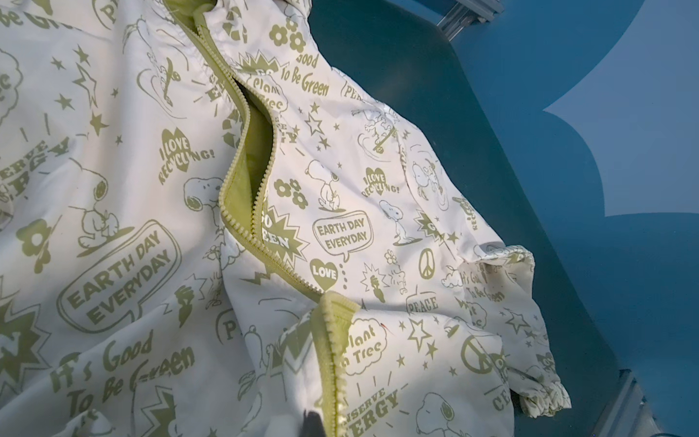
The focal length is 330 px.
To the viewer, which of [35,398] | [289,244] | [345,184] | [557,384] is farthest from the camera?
[557,384]

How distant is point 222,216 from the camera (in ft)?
0.685

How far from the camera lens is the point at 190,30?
264 mm

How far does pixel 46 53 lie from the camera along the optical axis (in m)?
0.159

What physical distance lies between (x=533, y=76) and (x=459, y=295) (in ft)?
1.748

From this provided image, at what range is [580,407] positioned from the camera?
489 mm

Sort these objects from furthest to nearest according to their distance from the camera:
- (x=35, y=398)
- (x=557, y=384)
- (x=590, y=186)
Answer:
(x=590, y=186), (x=557, y=384), (x=35, y=398)

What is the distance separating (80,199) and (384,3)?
0.620 metres

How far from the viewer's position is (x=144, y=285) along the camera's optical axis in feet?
0.529

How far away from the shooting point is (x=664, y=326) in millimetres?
625

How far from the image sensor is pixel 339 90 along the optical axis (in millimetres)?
375

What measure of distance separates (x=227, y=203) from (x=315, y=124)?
15.9cm

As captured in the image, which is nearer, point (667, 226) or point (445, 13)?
point (667, 226)

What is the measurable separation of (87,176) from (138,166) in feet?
0.090

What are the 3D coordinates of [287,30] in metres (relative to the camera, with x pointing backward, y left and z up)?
(-0.309, 0.060, 0.161)

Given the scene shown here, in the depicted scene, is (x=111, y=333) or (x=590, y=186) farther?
(x=590, y=186)

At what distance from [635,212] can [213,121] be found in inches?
27.60

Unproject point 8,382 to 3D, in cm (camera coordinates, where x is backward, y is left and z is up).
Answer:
(-10.5, 13.6, -6.1)

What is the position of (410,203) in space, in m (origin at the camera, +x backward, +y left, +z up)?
(-0.386, -0.065, 0.013)

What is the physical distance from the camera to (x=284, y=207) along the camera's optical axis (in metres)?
0.266

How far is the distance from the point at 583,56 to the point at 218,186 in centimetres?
70.1

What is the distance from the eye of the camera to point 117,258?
154 millimetres

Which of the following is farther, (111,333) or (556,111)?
(556,111)
